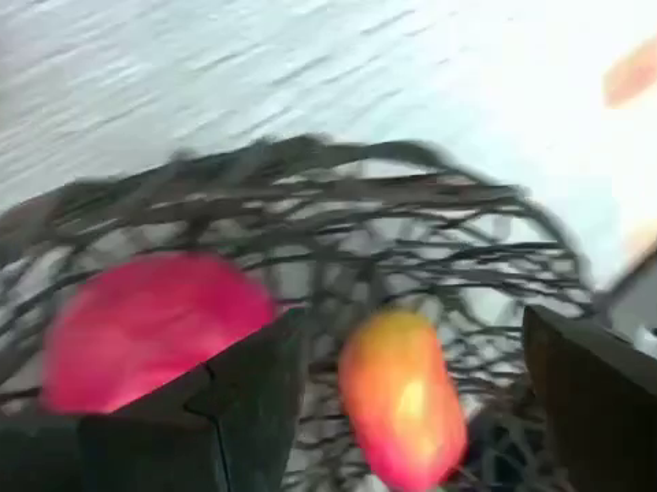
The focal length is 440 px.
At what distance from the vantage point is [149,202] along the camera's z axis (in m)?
0.213

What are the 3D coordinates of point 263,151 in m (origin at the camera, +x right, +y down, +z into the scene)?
(-0.032, -0.048, 0.227)

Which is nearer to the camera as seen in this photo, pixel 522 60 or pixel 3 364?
pixel 3 364

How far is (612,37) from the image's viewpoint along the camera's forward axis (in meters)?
0.296

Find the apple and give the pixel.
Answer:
[152, 335]

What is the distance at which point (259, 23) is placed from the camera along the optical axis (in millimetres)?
212

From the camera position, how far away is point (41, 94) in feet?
0.625

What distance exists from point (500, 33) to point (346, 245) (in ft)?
0.525

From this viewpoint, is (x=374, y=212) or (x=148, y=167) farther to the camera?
(x=374, y=212)

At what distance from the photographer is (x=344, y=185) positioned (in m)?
0.247

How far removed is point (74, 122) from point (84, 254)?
5.8cm

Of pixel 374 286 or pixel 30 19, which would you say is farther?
pixel 374 286

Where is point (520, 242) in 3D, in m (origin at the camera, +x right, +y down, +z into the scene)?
(0.139, -0.002, 0.307)

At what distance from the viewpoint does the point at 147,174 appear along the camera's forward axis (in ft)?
0.697

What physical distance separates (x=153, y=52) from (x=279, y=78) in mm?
56

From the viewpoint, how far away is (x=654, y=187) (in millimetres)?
360

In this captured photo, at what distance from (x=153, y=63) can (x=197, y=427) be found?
0.186 metres

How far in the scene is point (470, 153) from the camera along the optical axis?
0.274 m
